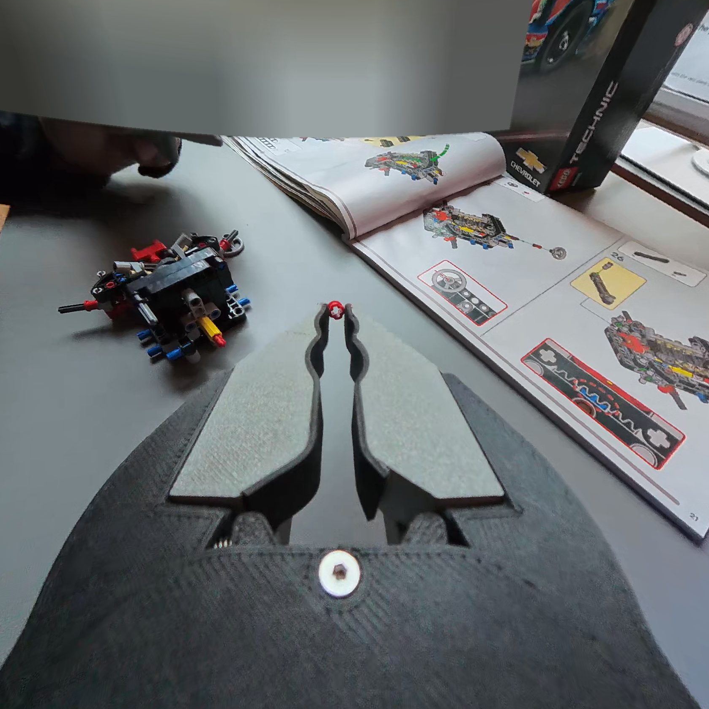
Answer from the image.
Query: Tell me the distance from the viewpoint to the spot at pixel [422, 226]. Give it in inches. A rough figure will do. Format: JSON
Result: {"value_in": 11}
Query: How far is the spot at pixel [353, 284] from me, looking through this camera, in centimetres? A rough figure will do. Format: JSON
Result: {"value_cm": 25}
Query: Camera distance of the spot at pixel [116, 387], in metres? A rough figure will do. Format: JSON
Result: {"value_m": 0.20}
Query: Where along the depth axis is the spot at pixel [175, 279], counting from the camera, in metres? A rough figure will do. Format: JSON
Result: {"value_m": 0.18}
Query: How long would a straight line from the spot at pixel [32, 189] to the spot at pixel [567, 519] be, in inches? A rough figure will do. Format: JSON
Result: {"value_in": 18}
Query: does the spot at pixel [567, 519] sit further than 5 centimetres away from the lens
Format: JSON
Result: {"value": true}
